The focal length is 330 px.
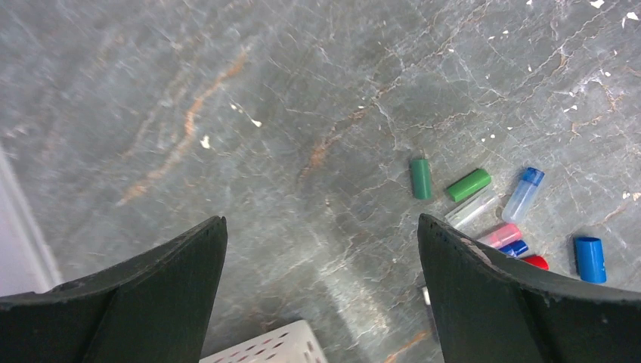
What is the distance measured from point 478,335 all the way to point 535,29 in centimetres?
24.2

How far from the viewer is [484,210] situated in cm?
25.0

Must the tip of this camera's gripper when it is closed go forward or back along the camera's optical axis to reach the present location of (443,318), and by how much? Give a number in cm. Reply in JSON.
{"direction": "back", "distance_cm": 3.1}

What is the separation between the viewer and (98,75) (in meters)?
0.28

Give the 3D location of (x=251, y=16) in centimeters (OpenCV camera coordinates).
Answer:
(-6.0, -13.5, 26.3)

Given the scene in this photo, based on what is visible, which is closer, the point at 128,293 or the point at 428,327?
the point at 128,293

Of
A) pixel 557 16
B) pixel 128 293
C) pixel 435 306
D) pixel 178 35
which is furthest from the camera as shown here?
pixel 178 35

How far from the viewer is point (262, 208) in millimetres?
271

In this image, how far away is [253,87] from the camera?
26.6cm

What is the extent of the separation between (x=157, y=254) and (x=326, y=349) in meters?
0.21

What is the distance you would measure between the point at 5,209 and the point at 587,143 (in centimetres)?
49.7

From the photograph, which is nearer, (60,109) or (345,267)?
(345,267)

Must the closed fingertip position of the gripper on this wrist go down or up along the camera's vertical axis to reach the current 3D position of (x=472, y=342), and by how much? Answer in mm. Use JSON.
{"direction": "down", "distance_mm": 28}

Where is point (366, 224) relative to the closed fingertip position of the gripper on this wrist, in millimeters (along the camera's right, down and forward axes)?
(34, 15, 112)

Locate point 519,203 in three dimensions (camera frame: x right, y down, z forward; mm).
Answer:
(143, 15, 239)

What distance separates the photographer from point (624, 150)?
23.6 cm

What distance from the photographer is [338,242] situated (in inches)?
10.44

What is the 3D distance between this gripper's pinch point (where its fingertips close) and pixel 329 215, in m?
0.12

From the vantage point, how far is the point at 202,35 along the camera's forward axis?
0.27 m

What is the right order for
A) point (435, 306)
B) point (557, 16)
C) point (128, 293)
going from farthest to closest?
point (557, 16) → point (435, 306) → point (128, 293)

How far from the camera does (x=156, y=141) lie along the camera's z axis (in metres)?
0.28

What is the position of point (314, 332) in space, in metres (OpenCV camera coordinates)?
(-0.009, 0.125, 0.272)

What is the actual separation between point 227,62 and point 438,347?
28.8 cm

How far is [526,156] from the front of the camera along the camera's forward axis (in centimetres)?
24.4

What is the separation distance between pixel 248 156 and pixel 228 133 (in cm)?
2.5

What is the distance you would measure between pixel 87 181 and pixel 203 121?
4.85 inches
